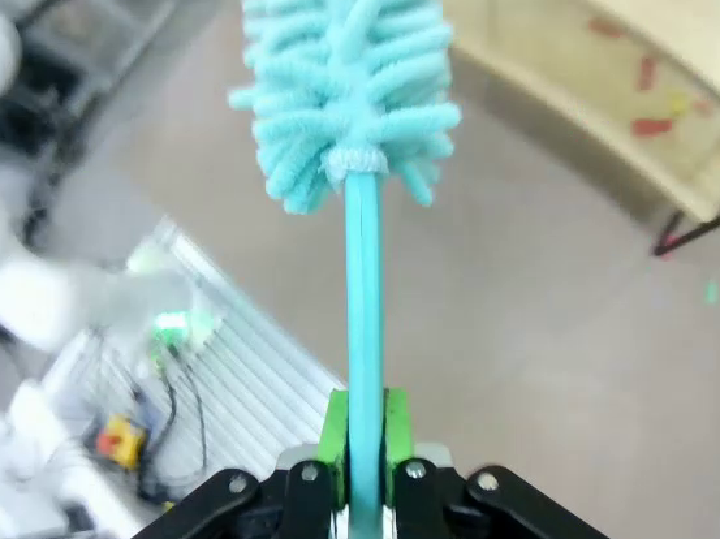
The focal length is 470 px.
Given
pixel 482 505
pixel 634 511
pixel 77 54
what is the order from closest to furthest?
pixel 482 505
pixel 634 511
pixel 77 54

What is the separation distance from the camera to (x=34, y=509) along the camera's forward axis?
628 millimetres

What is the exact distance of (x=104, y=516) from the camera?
2.372 ft

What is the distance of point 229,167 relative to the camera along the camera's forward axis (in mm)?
701

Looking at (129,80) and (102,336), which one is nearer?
(102,336)

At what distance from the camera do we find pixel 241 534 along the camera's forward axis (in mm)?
92

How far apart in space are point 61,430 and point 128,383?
0.594ft

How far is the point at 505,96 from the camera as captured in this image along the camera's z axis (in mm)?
602

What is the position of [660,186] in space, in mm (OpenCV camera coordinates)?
(298, -82, 392)

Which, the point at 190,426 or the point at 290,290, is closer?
the point at 290,290

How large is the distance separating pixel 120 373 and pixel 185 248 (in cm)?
29.9

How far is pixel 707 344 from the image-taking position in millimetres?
496

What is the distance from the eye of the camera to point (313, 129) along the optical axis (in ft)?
0.385

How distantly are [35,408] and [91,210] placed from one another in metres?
1.303

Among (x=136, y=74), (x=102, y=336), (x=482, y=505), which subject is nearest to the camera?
(x=482, y=505)

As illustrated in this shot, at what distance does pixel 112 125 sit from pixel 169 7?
651 mm

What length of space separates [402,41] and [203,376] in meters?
0.805

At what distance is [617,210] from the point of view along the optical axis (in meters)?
0.549

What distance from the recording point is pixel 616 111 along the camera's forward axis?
0.409m

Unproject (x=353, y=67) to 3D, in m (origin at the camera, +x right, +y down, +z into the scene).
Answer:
(-0.001, -0.054, 0.117)

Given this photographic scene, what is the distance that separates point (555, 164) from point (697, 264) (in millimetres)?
240

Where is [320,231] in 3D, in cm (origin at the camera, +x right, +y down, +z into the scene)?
(-5.4, -5.4, 64.8)

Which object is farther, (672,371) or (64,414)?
(64,414)
